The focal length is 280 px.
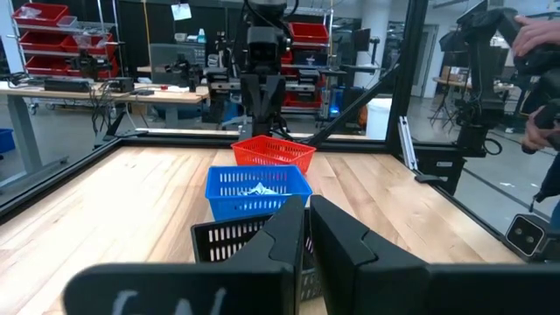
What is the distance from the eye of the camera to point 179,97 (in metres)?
2.04

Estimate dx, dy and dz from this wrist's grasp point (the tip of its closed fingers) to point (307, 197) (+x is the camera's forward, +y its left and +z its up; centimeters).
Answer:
(30.3, -2.6, -3.5)

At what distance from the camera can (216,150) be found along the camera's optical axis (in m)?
0.76

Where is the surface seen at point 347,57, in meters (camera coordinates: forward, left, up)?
(4.617, -1.069, 1.685)

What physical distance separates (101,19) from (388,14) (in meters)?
4.62

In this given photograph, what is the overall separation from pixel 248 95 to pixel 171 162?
306 millimetres

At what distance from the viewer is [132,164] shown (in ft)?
2.09

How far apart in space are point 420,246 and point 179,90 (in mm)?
2322

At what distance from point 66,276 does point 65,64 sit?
585.6 cm

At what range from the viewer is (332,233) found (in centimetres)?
7.6

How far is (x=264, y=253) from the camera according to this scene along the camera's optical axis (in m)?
0.06

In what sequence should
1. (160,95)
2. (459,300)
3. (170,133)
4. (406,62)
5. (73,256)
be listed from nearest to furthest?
1. (459,300)
2. (73,256)
3. (406,62)
4. (170,133)
5. (160,95)

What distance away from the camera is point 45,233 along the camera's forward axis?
386mm

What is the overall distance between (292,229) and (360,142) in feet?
2.62

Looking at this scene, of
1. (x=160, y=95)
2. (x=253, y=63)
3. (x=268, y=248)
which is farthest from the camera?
(x=160, y=95)

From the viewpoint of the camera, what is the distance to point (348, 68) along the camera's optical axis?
4.34m

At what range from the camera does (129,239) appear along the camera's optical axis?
38.1cm

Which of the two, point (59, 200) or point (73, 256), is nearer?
point (73, 256)

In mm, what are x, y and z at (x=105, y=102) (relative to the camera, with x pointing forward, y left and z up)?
(2023, 1274, 415)

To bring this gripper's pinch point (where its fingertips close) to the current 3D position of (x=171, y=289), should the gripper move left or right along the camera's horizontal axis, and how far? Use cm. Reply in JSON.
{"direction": "left", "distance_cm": 2.4}

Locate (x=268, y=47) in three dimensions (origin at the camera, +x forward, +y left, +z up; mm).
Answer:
(445, 22, 178)

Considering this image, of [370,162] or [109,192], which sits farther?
[370,162]

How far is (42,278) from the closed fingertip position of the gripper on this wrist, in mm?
352

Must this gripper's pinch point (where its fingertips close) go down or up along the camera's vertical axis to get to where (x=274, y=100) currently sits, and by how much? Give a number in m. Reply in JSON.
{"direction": "up", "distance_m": 0.117}

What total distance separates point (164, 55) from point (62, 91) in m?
1.18

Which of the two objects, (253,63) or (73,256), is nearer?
(73,256)

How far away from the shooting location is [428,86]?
428.2 centimetres
